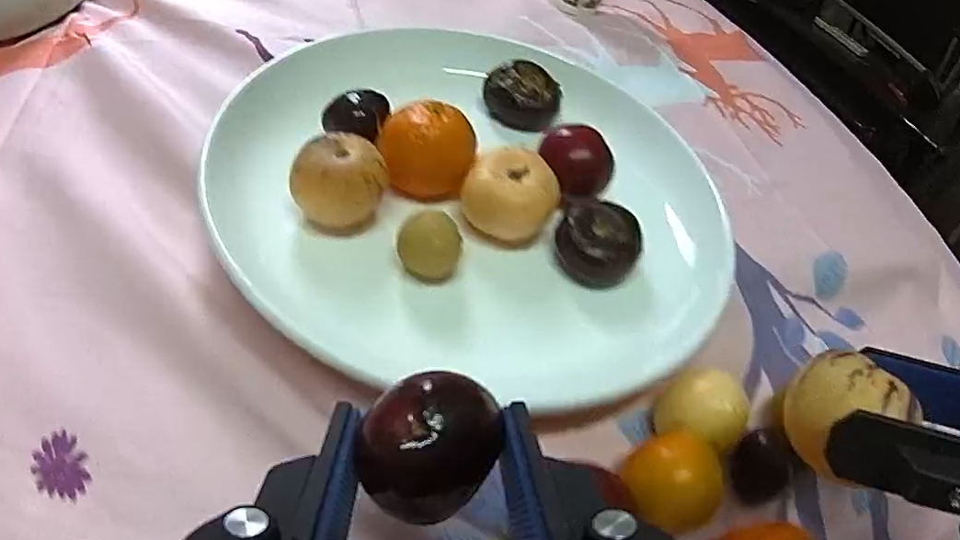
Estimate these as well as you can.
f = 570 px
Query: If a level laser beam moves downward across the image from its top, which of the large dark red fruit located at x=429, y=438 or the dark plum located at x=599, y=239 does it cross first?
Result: the dark plum
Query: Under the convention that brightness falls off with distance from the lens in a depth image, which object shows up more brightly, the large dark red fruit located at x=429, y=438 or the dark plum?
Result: the large dark red fruit
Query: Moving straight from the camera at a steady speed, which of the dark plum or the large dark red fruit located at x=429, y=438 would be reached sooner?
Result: the large dark red fruit
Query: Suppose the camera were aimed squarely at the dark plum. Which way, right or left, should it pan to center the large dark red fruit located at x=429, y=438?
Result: left
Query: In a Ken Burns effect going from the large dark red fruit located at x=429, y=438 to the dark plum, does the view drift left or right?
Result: right
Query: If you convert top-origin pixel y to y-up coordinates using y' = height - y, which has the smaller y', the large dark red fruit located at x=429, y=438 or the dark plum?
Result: the large dark red fruit
